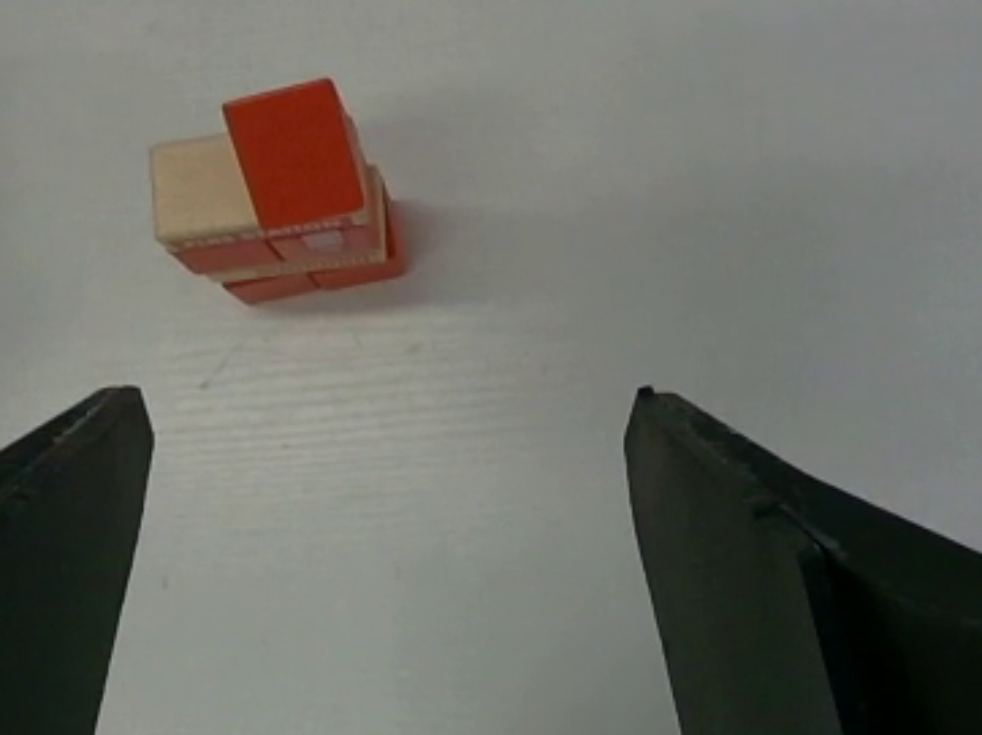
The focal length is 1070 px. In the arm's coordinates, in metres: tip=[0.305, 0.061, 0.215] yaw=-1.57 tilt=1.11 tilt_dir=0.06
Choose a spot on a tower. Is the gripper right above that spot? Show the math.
Tower: pixel (280, 191)
Where the gripper would land: (473, 488)
Gap right in the image ~ -0.044 m
Gap up in the image ~ 0.074 m
Image right, in the arm's axes = (cos(yaw), sin(yaw)) = (cos(-1.57), sin(-1.57)) = (0.001, -1.000)
Image up, in the arm's axes = (-sin(yaw), cos(yaw)) = (1.000, 0.001)
Move = gap right * image right + gap up * image up = -0.044 * (0.001, -1.000) + 0.074 * (1.000, 0.001) = (0.074, 0.044) m
Target = tip + move = (0.305, 0.061) + (0.074, 0.044) = (0.379, 0.105) m
Distance to move = sqrt(0.074**2 + 0.044**2) = 0.086 m
Lined up (within 0.02 m)? 0.086 >= 0.02, so no
